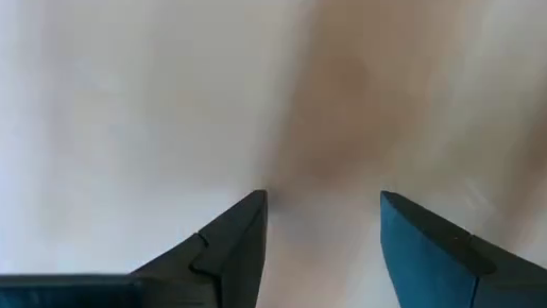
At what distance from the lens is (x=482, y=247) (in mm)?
66

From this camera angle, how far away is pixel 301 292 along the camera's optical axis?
0.409 feet

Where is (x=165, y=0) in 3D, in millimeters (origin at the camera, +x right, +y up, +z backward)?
(-31, 44, -99)

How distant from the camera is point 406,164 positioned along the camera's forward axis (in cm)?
10.5

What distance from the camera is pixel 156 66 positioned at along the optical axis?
10.5cm

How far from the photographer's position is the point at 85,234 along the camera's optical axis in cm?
12.8

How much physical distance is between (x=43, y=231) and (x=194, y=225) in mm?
57

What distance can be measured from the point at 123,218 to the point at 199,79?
5.7cm

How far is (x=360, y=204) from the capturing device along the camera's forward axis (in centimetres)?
11.1

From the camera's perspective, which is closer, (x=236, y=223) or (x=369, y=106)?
(x=236, y=223)

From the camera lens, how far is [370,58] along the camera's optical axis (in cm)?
9.7

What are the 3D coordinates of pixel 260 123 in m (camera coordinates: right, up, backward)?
(-0.004, 0.009, -0.107)

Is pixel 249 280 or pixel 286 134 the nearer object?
pixel 249 280

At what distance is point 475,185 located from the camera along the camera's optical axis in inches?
4.11

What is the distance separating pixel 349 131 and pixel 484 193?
0.048 metres

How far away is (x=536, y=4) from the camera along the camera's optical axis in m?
0.087

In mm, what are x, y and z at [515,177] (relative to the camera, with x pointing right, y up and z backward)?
(76, -8, -102)

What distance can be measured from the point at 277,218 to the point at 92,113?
6.8 centimetres

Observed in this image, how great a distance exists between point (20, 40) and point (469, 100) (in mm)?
136

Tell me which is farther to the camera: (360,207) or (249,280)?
(360,207)

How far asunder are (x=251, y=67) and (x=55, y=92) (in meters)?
0.063
